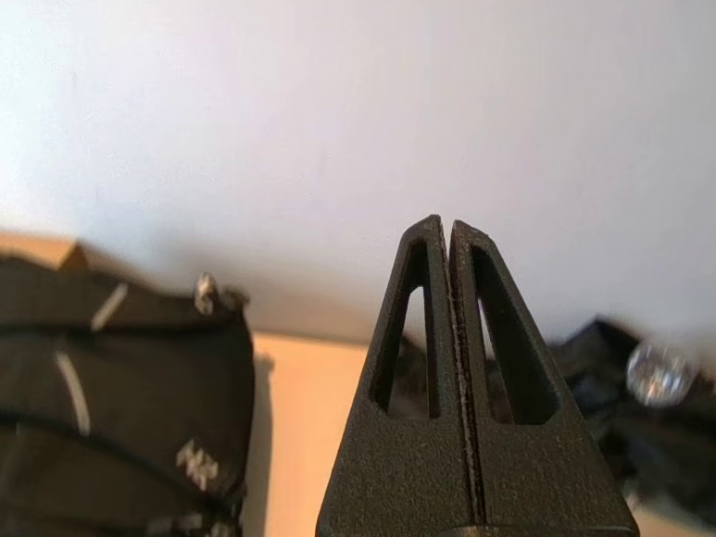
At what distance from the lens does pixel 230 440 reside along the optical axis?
2.060 ft

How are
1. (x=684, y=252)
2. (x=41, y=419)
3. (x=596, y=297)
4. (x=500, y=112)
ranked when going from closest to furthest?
(x=41, y=419), (x=500, y=112), (x=684, y=252), (x=596, y=297)

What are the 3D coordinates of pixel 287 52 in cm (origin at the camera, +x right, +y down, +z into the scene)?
(-7.0, -21.9, 61.0)

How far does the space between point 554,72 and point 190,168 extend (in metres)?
0.429

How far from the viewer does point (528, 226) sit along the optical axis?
698 mm

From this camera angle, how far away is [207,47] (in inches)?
24.56

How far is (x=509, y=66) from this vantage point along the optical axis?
0.575 meters

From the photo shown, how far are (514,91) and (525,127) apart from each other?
0.043 meters

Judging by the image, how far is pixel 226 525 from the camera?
566 millimetres

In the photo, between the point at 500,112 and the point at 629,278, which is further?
the point at 629,278

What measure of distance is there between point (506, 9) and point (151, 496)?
54.6cm

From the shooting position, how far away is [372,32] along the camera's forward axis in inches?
22.83

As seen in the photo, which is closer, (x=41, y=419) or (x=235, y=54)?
(x=41, y=419)

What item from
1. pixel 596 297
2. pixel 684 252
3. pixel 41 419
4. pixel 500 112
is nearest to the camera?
pixel 41 419

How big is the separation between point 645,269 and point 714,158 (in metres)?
0.163

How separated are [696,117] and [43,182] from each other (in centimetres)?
77.0

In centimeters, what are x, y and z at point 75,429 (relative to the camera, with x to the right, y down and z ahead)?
(-24.7, 14.1, 54.5)

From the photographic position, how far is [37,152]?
76.0 cm

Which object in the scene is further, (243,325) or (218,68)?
(243,325)

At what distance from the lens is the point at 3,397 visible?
54.5 cm

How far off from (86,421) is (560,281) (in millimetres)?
547

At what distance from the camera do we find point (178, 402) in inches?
24.02

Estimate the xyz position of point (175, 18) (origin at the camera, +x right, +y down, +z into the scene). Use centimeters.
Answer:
(-18.2, -25.1, 60.9)
